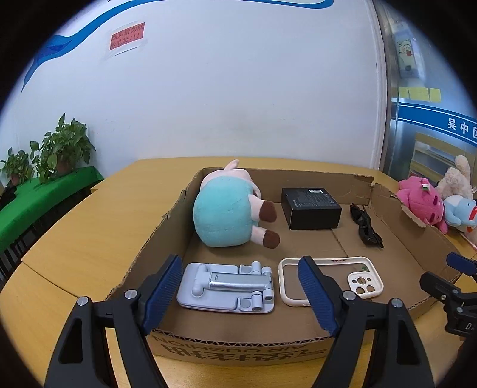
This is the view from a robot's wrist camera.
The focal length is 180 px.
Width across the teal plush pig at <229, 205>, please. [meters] 0.105 meters
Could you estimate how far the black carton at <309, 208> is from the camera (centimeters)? 30.3 centimeters
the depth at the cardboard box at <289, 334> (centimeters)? 15.0 centimeters
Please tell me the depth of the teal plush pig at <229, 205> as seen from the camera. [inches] 9.0 inches
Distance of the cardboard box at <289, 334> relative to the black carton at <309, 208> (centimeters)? 21.2 centimeters
